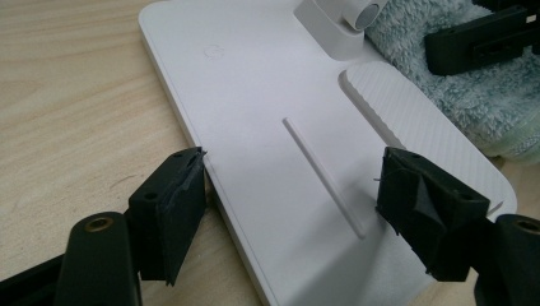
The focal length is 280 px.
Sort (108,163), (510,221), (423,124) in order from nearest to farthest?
1. (510,221)
2. (108,163)
3. (423,124)

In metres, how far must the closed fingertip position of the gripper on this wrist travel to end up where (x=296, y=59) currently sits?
0.056

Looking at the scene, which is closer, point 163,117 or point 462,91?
point 163,117

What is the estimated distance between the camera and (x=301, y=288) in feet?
0.253

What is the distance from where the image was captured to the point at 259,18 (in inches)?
5.75

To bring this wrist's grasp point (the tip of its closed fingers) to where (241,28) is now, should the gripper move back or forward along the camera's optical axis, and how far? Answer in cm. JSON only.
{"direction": "forward", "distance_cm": 2.2}

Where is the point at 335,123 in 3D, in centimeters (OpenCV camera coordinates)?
(2.7, -1.2, 11.3)

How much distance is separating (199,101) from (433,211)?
83 millimetres

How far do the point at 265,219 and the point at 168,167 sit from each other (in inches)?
1.28

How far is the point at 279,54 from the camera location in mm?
132

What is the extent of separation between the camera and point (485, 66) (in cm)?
14.2

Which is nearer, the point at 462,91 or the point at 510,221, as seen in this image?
the point at 510,221

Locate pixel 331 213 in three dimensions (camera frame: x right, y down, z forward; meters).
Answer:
(0.020, 0.020, 0.091)

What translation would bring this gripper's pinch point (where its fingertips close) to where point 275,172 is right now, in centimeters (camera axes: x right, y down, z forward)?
(-0.8, -0.1, -1.9)

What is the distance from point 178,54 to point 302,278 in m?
0.099

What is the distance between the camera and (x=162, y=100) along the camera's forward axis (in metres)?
0.127

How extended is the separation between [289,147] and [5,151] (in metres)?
0.102

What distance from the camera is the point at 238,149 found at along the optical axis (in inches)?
3.77

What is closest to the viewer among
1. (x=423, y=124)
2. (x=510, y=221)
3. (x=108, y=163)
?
(x=510, y=221)

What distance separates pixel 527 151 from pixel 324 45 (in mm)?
113

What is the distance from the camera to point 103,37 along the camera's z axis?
13.9 cm

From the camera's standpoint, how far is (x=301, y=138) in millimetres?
103

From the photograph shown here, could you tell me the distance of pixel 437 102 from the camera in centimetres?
14.6

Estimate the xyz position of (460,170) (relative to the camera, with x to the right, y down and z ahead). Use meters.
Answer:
(0.076, 0.007, 0.110)

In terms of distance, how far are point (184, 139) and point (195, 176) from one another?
0.145ft

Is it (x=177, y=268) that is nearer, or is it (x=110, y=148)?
(x=177, y=268)

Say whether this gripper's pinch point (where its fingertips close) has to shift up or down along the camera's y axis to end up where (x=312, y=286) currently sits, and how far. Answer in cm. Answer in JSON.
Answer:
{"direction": "down", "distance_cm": 3.0}
